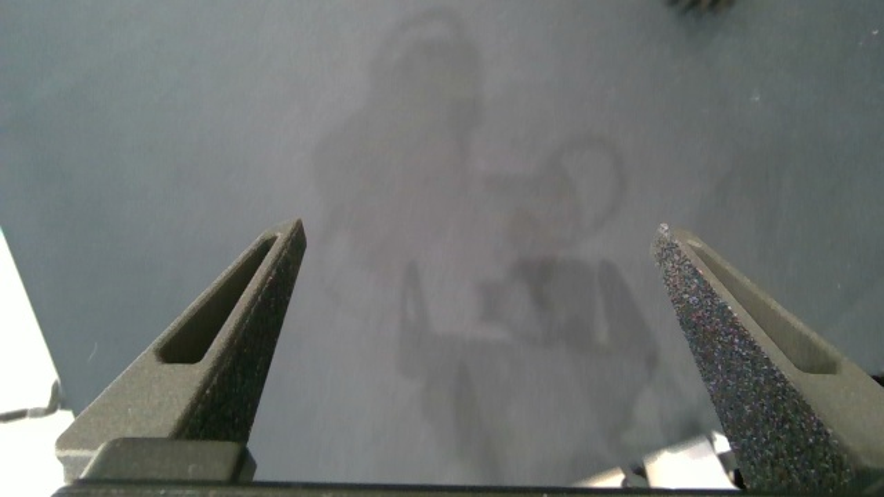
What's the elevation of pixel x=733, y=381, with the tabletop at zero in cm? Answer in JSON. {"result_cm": 14.5}
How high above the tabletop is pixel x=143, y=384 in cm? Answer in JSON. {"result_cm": 18.1}
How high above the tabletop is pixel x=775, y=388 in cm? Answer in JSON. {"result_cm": 15.7}
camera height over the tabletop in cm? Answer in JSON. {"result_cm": 24.2}
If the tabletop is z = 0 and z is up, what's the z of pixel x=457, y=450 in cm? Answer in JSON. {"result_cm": 0.0}
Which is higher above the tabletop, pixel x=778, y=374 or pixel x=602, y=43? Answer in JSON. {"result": "pixel x=778, y=374"}
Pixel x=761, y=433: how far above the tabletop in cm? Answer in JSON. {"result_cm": 15.3}
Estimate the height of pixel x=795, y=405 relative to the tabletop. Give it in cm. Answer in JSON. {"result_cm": 16.1}
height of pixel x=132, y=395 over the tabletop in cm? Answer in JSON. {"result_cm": 18.2}
